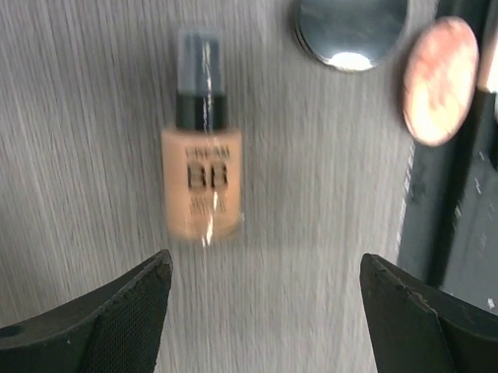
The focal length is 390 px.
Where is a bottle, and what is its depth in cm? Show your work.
Position in the image: (202, 149)
Endpoints: (201, 29), (201, 241)
Span in the image = 241 - 29 = 212 px
True span: about 9.3 cm
Depth = focal length * true span / span in the image = 390 * 9.3 / 212 = 17.1 cm
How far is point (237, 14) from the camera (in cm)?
17.8
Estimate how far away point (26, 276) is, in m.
0.22
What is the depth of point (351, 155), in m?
0.21
